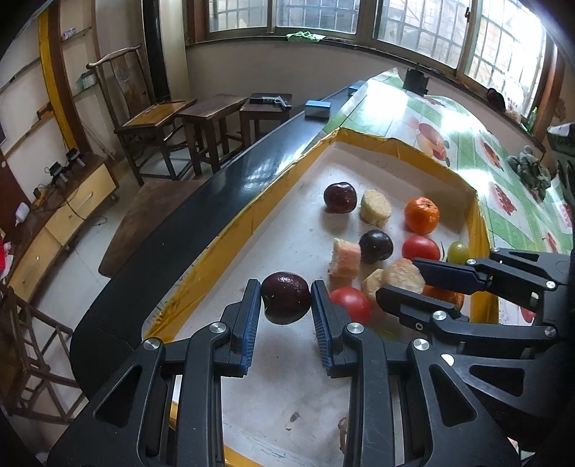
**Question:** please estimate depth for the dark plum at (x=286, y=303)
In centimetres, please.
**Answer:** 11.0 cm.

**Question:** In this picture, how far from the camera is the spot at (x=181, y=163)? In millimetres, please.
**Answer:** 1460 mm.

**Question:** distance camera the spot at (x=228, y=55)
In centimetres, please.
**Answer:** 118.9 cm.

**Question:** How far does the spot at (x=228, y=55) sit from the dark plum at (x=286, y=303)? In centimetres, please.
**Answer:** 177.8 cm.

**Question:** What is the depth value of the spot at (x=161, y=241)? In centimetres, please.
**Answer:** 17.3 cm.

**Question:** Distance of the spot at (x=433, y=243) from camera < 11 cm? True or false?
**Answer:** False.

